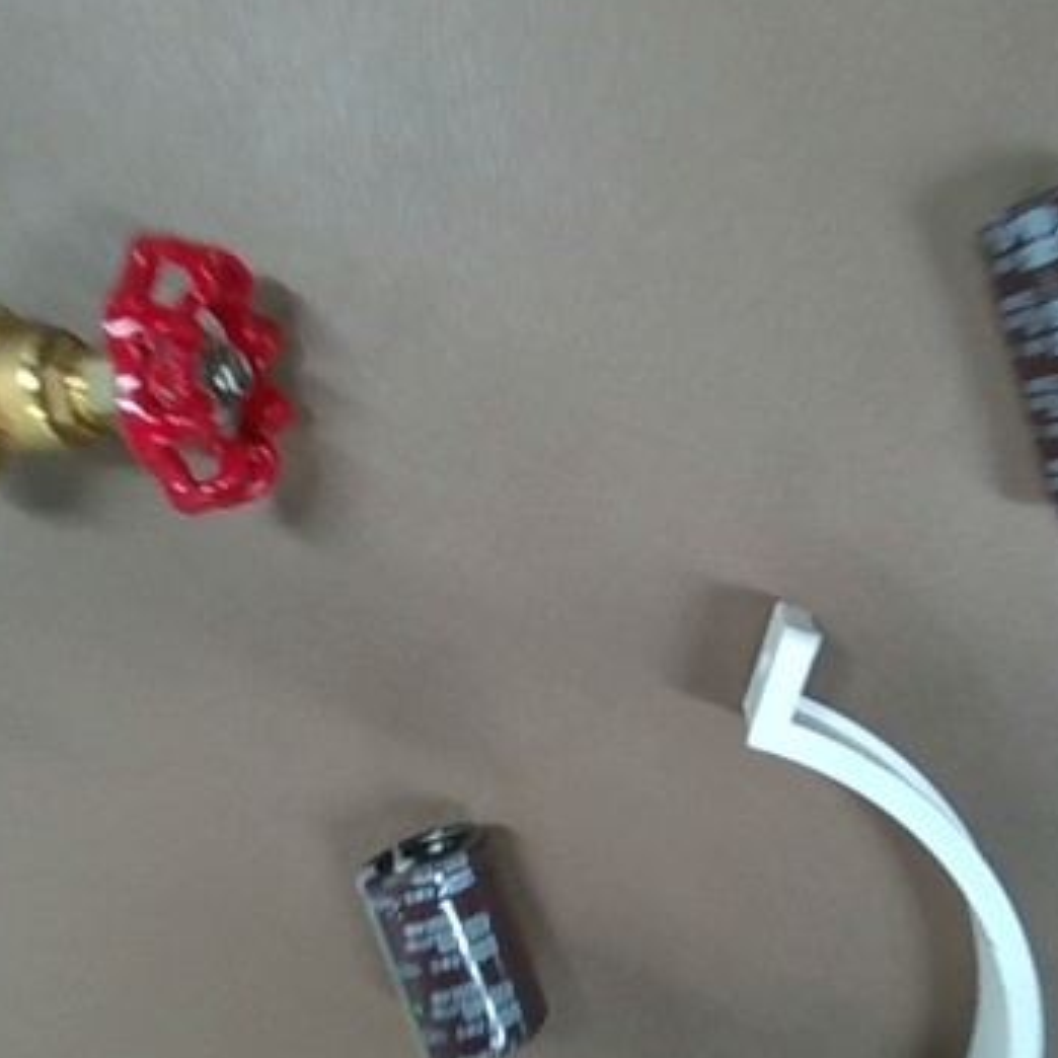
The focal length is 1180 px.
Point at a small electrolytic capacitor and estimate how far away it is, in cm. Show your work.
Location: (448, 947)
Edge pixels: (391, 970), (515, 928)
Size in pixels = sqrt((515 - 391)^2 + (970 - 928)^2) = 131 px
Real size ≈ 2.8 cm
Distance from the camera = focal length * real size / size in pixels = 1180 * 2.8 / 131 = 25.2 cm
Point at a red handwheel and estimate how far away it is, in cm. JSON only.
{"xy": [150, 372], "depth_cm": 20.3}
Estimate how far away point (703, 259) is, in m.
0.237
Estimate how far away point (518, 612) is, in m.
0.259
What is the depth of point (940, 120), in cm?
22.8
